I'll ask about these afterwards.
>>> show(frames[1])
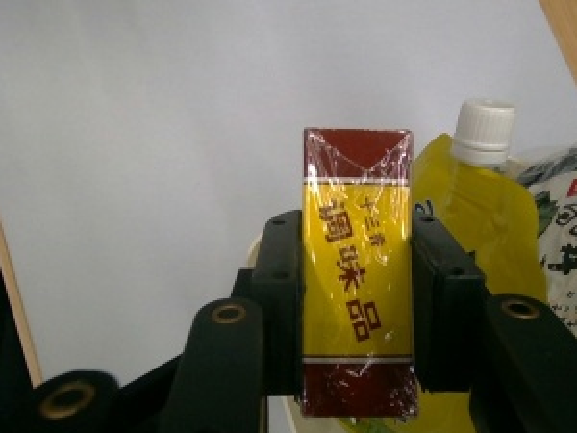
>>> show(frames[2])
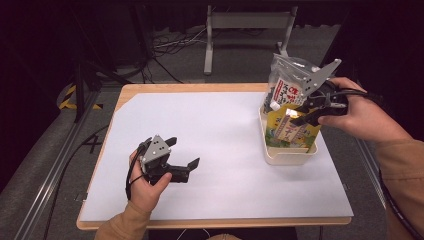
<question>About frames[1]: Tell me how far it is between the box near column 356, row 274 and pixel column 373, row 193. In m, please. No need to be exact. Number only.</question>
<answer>0.02</answer>
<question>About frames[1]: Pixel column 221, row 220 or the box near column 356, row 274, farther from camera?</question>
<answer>pixel column 221, row 220</answer>
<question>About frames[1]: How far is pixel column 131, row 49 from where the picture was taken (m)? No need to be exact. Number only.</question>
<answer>0.35</answer>
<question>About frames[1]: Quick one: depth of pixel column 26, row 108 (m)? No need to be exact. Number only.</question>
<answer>0.33</answer>
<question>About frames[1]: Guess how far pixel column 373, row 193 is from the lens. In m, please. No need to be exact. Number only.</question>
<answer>0.09</answer>
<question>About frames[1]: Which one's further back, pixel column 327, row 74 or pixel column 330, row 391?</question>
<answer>pixel column 327, row 74</answer>
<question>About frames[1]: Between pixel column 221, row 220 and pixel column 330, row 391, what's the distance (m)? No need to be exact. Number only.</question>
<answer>0.26</answer>
